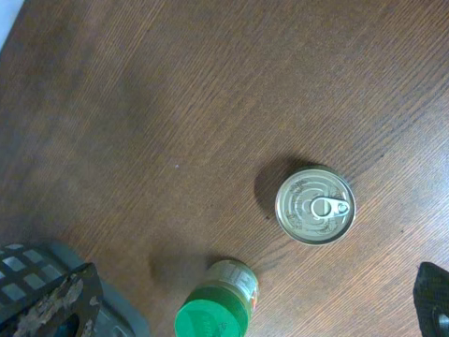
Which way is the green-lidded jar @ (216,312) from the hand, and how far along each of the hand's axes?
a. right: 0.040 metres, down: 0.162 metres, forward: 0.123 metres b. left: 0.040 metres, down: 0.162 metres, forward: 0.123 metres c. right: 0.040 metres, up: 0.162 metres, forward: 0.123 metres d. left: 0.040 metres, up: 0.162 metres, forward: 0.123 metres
b.
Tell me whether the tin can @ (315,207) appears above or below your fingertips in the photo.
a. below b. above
b.
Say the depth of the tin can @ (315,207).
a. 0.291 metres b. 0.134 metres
a.
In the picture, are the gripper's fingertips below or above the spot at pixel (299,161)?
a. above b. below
b.
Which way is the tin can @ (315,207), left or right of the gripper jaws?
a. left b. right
b.
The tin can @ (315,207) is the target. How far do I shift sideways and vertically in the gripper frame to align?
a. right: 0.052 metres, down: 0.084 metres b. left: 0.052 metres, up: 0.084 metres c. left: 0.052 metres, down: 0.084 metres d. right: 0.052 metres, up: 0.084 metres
a.
